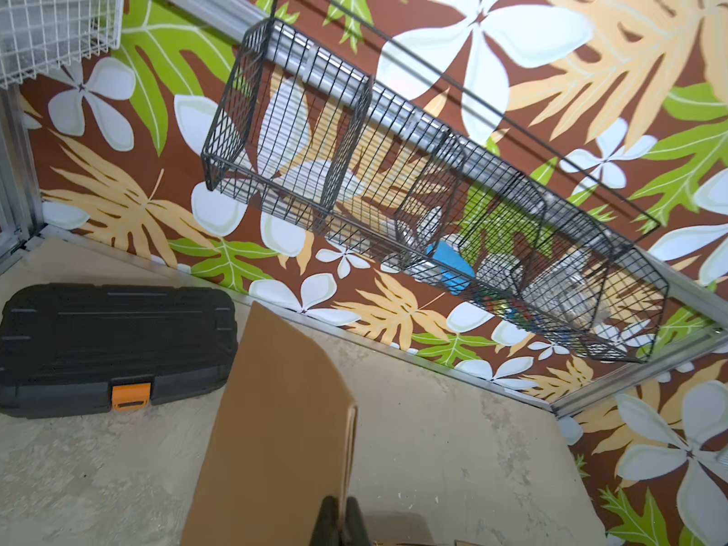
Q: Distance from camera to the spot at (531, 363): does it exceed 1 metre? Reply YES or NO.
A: NO
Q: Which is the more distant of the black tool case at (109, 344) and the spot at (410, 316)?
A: Between the black tool case at (109, 344) and the spot at (410, 316), the one lying at greater depth is the spot at (410, 316).
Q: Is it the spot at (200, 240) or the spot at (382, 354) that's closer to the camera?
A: For the spot at (200, 240) versus the spot at (382, 354), closer to the camera is the spot at (200, 240).
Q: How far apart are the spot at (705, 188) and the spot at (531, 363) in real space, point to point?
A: The spot at (705, 188) and the spot at (531, 363) sit about 0.424 metres from each other.
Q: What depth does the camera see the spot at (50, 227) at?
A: The camera sees the spot at (50, 227) at a depth of 0.455 metres.
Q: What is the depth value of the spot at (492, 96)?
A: The picture puts the spot at (492, 96) at a depth of 0.355 metres.
